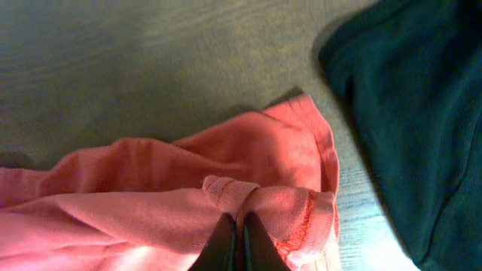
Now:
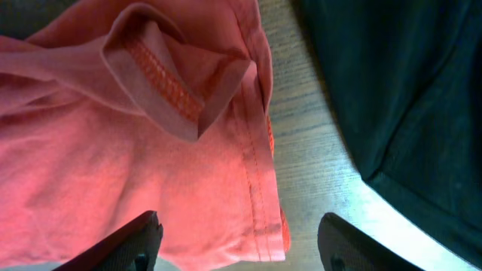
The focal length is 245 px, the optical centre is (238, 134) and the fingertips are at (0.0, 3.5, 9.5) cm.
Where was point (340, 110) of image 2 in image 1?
[391, 206]
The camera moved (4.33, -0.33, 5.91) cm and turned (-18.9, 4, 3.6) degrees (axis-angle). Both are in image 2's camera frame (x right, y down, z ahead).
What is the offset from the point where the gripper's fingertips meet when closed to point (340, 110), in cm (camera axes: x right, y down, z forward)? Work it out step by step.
Same point in image 1: (391, 206)
Lens distortion: small, but there's too little parallax to triangulate reliably
Depth ≈ 12.1 cm
Right of the camera = (x − centre x) × depth / focal length = (340 − 238) × 12.1 / 245 = 5.0 cm
Down from the camera = (y − centre y) × depth / focal length = (110 − 134) × 12.1 / 245 = -1.2 cm
Offset = (right, down, depth) − fingertips = (5.0, -1.2, 12.1) − (0.0, 3.5, 9.5) = (5.0, -4.7, 2.6) cm
Is that point where the fingertips would close? no
